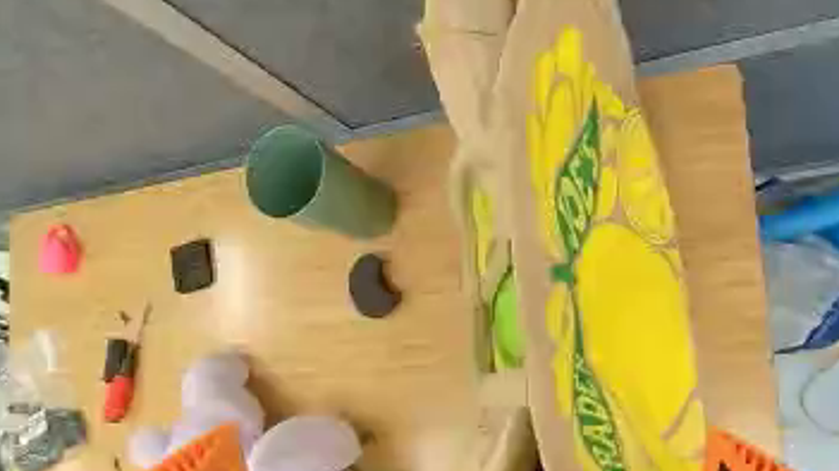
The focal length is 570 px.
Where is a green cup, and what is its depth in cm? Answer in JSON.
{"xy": [350, 202], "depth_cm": 58.4}
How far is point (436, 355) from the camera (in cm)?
66.5
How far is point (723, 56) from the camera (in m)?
0.64
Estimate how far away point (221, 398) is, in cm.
66.9
